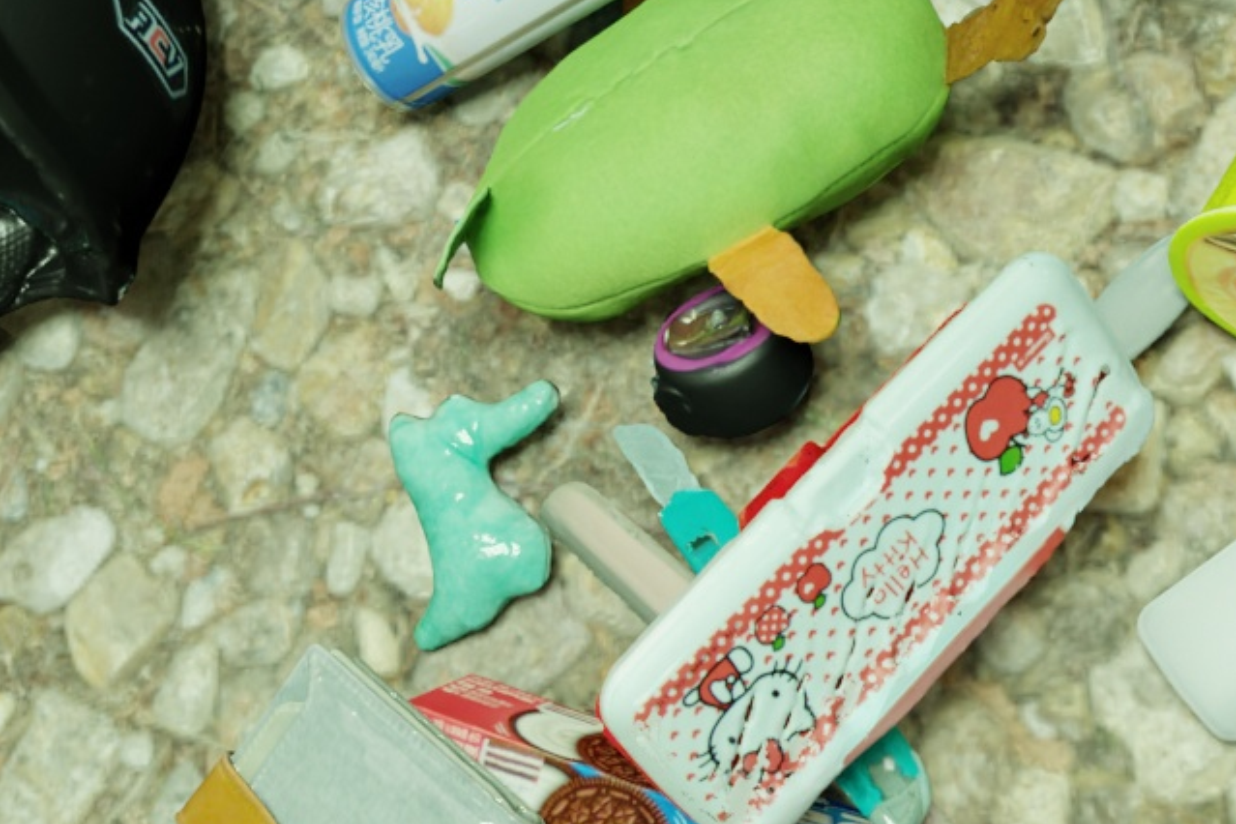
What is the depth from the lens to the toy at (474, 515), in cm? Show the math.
Edges: (453, 395), (453, 642)
Real size across the line of sight: about 9.4 cm
Apparent size = 642 - 395 = 247 px
Focal length: about 1770 px
Distance from the camera = focal length * real size / apparent size = 1770 * 9.4 / 247 = 67.4 cm
